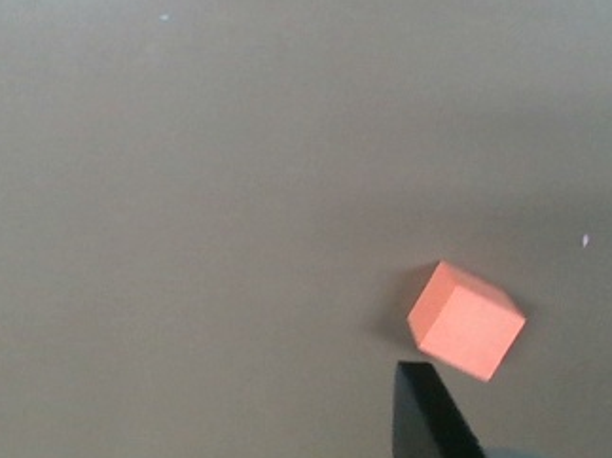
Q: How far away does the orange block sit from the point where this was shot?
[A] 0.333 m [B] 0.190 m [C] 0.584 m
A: C
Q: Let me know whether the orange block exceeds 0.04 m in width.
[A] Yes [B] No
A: A
